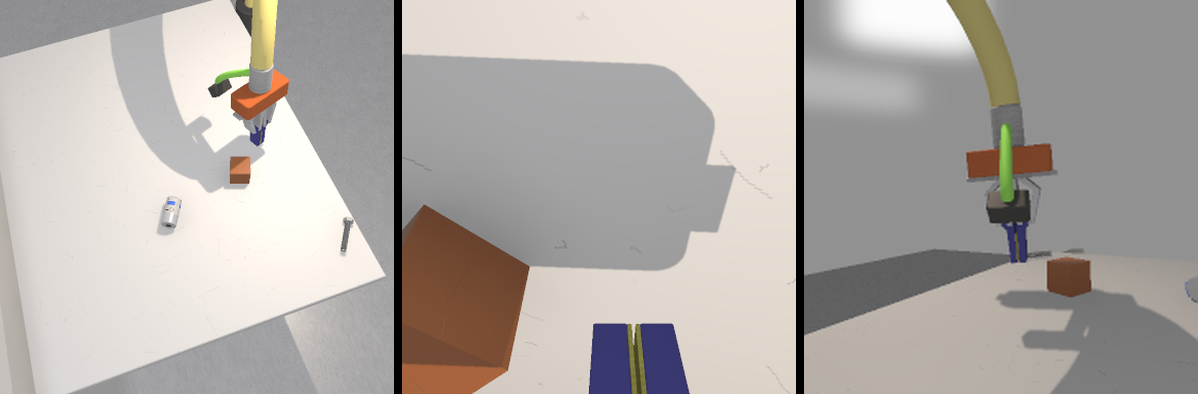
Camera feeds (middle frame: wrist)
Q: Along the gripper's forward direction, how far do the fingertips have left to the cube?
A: 1.2 cm
